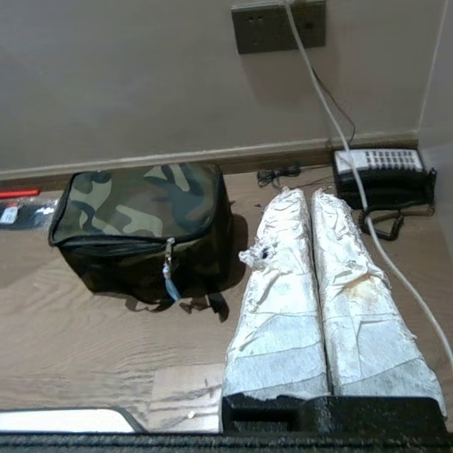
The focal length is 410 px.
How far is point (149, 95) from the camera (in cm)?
86.7
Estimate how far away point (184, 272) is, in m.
0.769
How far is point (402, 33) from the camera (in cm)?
78.0
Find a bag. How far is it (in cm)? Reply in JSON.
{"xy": [139, 202], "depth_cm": 76.4}
